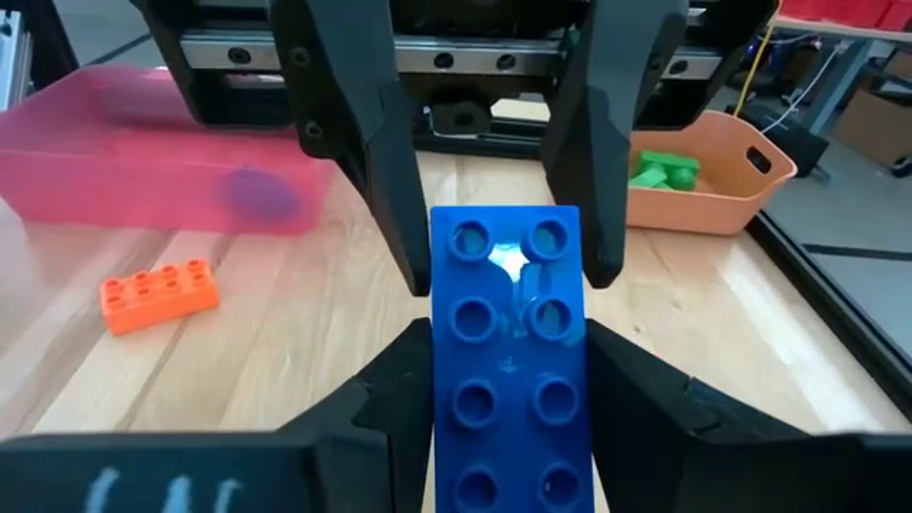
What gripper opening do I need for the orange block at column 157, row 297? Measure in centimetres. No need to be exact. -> 3 centimetres
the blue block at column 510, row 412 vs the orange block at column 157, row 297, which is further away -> the orange block
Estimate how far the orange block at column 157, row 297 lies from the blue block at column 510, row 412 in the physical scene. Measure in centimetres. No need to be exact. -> 29 centimetres
